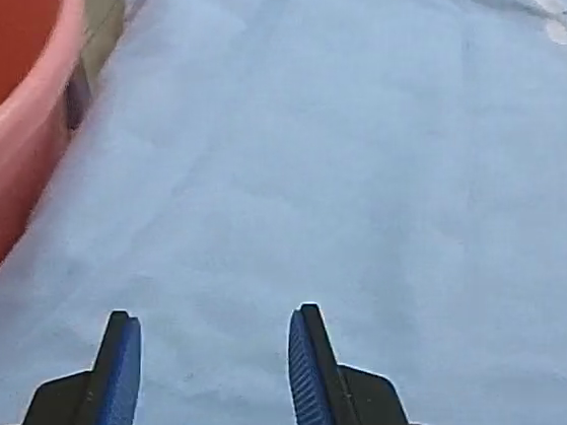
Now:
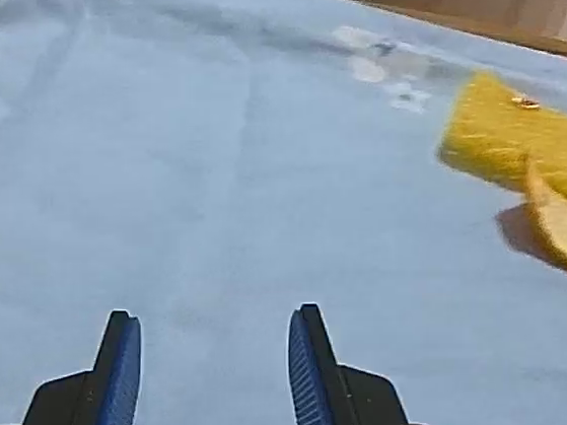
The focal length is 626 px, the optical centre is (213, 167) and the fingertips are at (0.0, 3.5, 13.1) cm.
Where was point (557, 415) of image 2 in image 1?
out of view
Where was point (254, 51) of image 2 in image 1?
[462, 2]
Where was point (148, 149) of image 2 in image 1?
[382, 74]
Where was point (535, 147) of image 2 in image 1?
out of view
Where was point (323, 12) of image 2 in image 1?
out of view
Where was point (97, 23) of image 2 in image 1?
out of view
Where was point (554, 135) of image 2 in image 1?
out of view
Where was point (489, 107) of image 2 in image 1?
out of view
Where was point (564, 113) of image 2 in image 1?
out of view
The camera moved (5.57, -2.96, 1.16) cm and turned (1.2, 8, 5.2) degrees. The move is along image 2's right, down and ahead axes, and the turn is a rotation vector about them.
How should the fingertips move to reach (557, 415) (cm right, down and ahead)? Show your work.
Match in image 1: out of view, so can't triangulate
Depth ≈ 17.5 cm
Right of the camera ≈ 11.6 cm
Down from the camera ≈ 8.3 cm
Offset = (right, down, depth) − fingertips = (11.6, 8.3, 17.5) − (0.0, 3.5, 13.1) = (11.6, 4.8, 4.4) cm
Between the fingers? no
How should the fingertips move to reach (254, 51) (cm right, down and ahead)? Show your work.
Match in image 1: (462, 2)
Lens distortion: too large to triangulate
Depth ≈ 29.1 cm
Right of the camera = (x − centre x) × depth ÷ focal length = (254 − 213) × 29.1 ÷ 626 = 1.9 cm
Down from the camera = (y − centre y) × depth ÷ focal length = (51 − 167) × 29.1 ÷ 626 = -5.4 cm
Offset = (right, down, depth) − fingertips = (1.9, -5.4, 29.1) − (0.0, 3.5, 13.1) = (1.9, -8.9, 16.0) cm
Between the fingers? no
